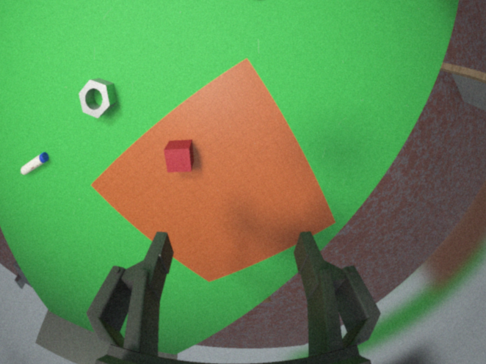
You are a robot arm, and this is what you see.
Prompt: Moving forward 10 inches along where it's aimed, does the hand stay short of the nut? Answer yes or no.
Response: no

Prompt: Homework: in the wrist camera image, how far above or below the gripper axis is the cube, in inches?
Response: up 0.2 inches

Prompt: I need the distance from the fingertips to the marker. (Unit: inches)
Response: 12.6 inches

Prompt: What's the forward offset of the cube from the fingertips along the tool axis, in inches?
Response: 4.3 inches

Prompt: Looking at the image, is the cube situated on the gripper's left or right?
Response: left

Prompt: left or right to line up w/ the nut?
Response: left

